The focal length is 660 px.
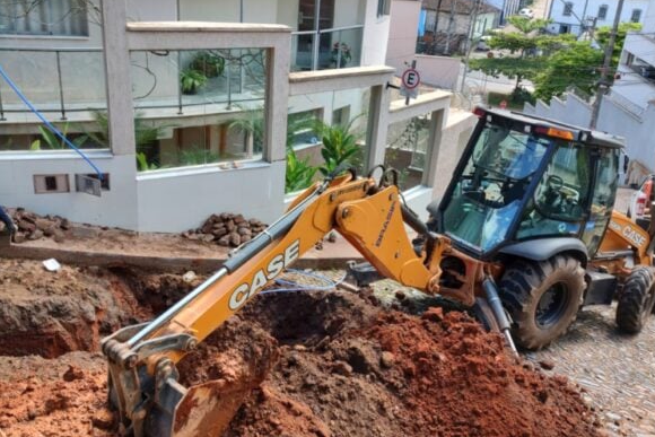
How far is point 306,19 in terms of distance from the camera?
13.8 m

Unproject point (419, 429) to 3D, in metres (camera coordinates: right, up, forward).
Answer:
(0.72, -1.65, 5.12)

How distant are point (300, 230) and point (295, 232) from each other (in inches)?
2.8

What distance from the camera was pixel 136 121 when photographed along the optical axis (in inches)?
319

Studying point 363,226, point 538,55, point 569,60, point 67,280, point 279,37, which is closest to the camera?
point 363,226

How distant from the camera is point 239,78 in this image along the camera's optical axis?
8.74 metres

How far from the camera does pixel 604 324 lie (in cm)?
805

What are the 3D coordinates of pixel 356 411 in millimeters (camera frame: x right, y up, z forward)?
(223, -1493, 5076)

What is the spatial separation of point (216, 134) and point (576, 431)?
5827 millimetres

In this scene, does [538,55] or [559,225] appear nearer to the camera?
[559,225]

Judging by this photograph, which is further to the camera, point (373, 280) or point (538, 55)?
point (538, 55)

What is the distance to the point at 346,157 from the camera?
35.4 ft

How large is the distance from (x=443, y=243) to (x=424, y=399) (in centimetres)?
182

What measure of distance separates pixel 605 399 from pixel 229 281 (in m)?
3.92

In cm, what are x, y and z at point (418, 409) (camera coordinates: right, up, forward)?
(73, -153, 526)

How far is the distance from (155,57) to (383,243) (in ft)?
13.0

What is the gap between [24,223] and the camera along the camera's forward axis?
7306 millimetres

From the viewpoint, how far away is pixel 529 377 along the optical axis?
578 centimetres

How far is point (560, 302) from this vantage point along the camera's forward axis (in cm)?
731

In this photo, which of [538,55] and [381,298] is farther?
[538,55]

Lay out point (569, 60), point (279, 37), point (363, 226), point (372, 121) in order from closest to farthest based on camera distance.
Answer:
point (363, 226) < point (279, 37) < point (372, 121) < point (569, 60)

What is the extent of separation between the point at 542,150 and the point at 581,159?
0.49 metres

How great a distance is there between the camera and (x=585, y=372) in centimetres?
676
